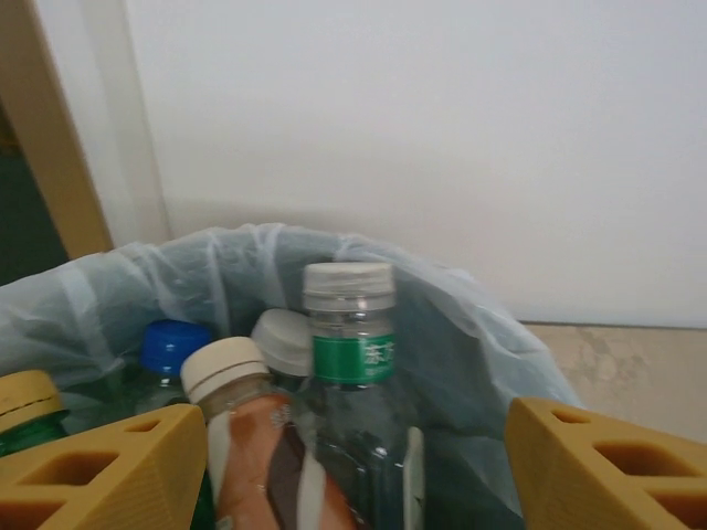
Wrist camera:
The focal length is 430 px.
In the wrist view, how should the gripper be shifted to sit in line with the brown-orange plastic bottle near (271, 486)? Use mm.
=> Shift it 26 millimeters left and 53 millimeters down.
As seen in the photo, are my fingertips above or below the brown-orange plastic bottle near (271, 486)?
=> In the photo, the fingertips are above the brown-orange plastic bottle near (271, 486).
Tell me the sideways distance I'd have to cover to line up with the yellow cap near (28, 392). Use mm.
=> Estimate: 107 millimeters left.
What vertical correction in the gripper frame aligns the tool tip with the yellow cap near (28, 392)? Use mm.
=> Go 29 millimeters down.
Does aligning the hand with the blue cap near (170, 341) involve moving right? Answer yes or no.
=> no
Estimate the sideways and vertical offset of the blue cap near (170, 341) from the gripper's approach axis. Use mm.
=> It's 84 millimeters left and 48 millimeters down.
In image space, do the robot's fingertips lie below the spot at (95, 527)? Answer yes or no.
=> No.
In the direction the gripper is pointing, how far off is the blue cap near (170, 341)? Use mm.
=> I'd say 92 millimeters.
